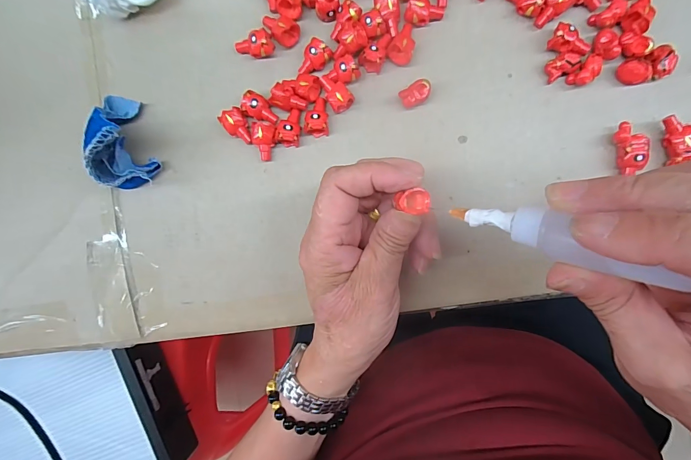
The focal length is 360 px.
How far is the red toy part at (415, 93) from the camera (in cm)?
24.3
